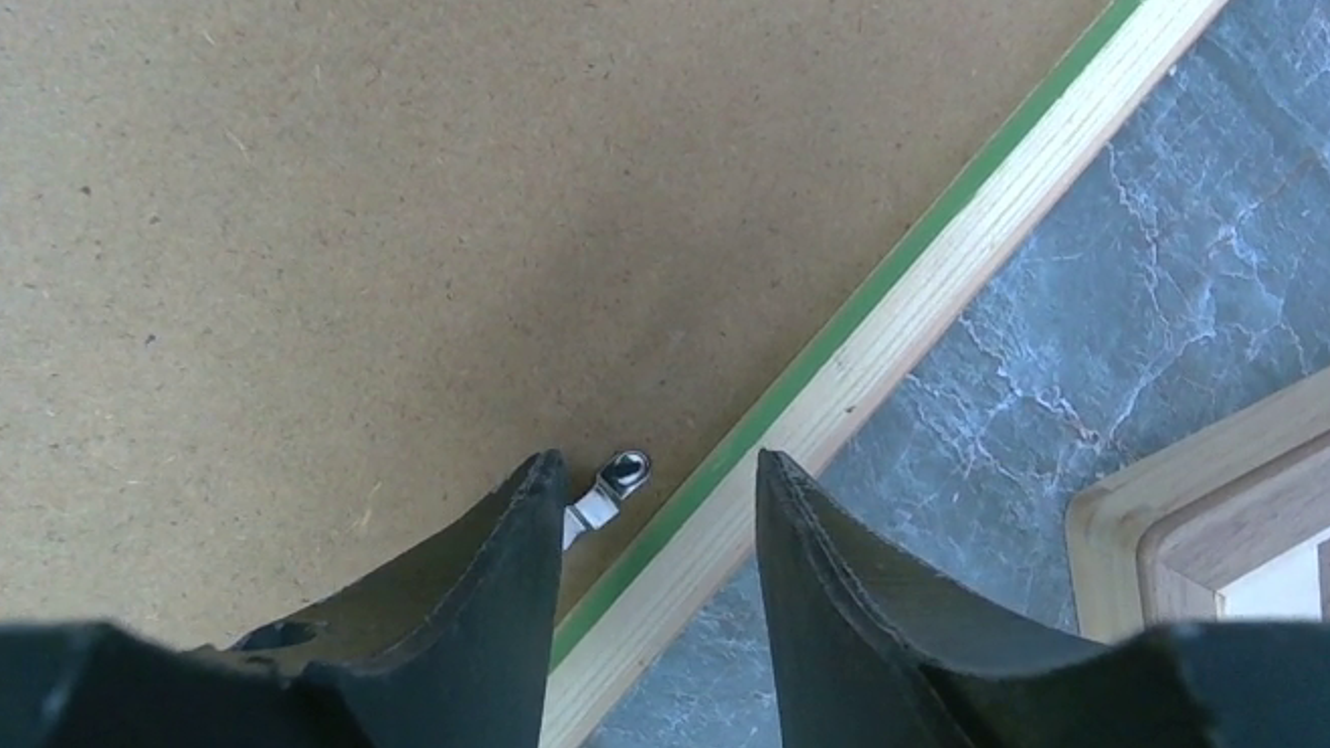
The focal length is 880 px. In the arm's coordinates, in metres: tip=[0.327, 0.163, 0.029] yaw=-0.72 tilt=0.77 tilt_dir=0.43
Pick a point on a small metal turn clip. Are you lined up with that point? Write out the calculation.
Small metal turn clip: pixel (623, 474)
Spot straight below the gripper: (632, 446)
Offset right in the image ≈ -0.002 m
Offset up in the image ≈ -0.006 m
Image right, in the arm's axes = (cos(yaw), sin(yaw)) = (cos(-0.72), sin(-0.72)) = (0.752, -0.659)
Image up, in the arm's axes = (-sin(yaw), cos(yaw)) = (0.659, 0.752)
Move = offset right × image right + offset up × image up = -0.002 × (0.752, -0.659) + (-0.006) × (0.659, 0.752) = (-0.005, -0.003) m
New position = tip + move = (0.327, 0.163) + (-0.005, -0.003) = (0.322, 0.160) m
Distance to move = √((-0.005)² + (-0.003)²) = 0.006 m
Lined up (within 0.02 m)? 0.006 < 0.02, so yes
